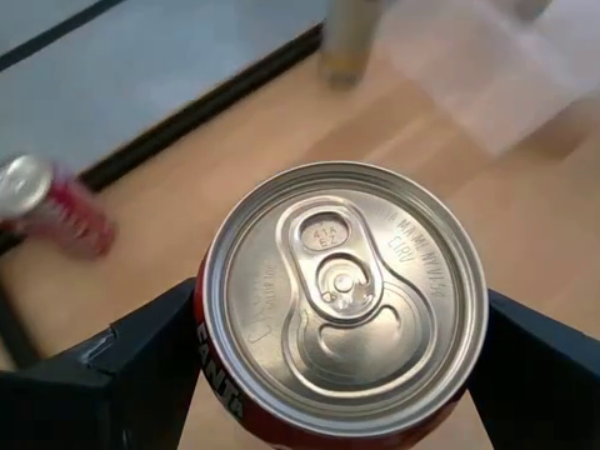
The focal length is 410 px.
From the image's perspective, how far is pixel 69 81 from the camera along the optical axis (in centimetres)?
148.3

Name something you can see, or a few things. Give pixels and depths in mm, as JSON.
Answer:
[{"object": "held can", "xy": [341, 308], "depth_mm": 81}, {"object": "blurred can", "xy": [46, 204], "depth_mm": 303}]

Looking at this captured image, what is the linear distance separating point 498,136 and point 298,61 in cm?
24.9

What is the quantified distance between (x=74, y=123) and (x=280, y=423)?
1.64m

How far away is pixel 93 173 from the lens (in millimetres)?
425

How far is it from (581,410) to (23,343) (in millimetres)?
438

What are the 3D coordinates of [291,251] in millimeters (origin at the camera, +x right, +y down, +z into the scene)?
(-2, 6, 85)

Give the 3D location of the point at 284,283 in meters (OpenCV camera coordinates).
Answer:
(-0.003, 0.012, 0.083)

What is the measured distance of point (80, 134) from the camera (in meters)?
1.41

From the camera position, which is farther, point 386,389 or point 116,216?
point 116,216

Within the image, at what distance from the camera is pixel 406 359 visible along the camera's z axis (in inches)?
3.06

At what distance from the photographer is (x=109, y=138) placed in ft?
4.63

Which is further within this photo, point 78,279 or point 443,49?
point 443,49

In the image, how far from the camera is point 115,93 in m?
1.47

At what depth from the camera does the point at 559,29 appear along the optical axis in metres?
0.53

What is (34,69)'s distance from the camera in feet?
4.90

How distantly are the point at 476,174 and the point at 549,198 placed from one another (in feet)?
0.26

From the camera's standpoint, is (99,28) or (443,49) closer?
(443,49)
